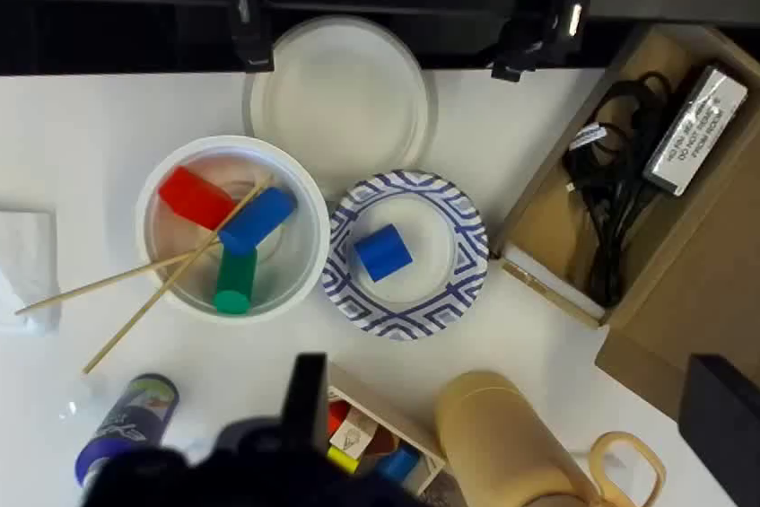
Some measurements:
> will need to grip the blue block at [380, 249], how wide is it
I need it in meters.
0.041
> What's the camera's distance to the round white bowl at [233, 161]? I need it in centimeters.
54.9
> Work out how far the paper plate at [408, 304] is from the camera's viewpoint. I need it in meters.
0.618
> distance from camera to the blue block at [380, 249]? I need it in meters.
0.583
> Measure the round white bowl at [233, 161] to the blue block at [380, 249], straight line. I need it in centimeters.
14.6
